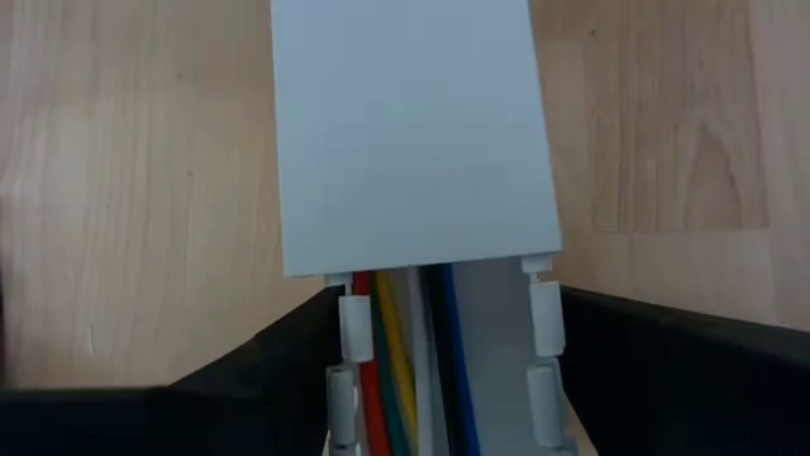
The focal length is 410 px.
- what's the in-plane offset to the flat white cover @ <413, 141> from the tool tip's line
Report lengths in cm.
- That's 0.9 centimetres to the left and 4.5 centimetres up.
